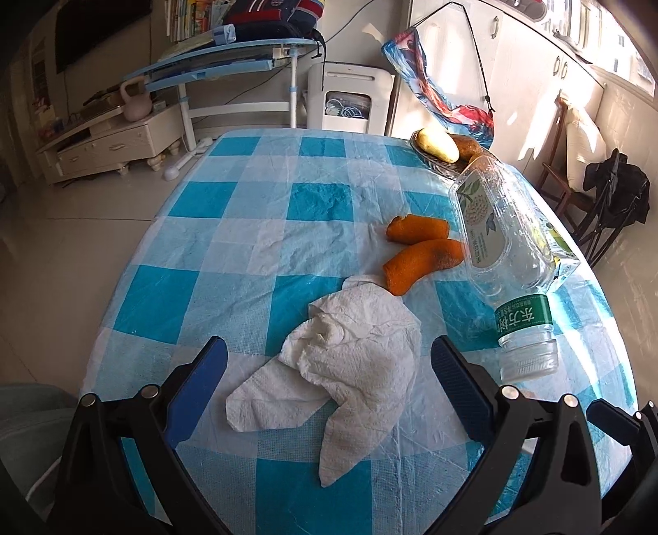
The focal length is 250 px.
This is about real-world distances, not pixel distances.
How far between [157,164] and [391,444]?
1477mm

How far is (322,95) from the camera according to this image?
2.920ft

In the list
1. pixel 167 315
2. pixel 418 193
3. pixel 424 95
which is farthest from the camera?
pixel 424 95

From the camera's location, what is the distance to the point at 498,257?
125 millimetres

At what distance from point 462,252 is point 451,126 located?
1.007 meters

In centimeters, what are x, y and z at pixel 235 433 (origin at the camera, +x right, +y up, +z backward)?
(-4.5, -8.1, -9.8)

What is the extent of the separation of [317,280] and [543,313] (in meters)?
0.142

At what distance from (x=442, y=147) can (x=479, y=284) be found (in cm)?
22.2

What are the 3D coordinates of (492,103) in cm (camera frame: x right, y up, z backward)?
(73.9, 73.6, -77.6)

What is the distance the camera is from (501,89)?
710 mm

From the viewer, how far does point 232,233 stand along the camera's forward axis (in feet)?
0.601

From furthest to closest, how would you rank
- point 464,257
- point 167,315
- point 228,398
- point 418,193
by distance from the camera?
point 418,193, point 464,257, point 167,315, point 228,398

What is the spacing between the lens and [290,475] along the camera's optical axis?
0.087m

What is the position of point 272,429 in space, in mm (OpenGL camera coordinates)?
(-26, -77, -102)

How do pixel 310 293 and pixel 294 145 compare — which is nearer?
pixel 310 293

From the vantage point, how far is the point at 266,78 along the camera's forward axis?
98.7 cm

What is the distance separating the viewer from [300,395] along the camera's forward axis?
0.112 metres

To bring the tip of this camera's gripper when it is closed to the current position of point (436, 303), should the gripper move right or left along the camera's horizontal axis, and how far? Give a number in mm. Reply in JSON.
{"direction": "right", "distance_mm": 73}

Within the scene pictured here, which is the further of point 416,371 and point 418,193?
point 418,193

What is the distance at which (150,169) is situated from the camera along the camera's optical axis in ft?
3.539

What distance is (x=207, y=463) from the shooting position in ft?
0.277

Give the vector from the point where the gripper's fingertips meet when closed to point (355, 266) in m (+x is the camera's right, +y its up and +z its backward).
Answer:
(0.019, 0.035, -0.040)

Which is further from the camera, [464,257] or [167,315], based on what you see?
[464,257]

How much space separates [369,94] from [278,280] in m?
1.039

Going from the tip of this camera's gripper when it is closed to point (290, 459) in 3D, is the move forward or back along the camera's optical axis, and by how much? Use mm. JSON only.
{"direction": "back", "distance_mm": 38}

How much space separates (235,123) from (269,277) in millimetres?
1384

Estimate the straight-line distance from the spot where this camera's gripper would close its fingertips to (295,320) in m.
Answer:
0.022
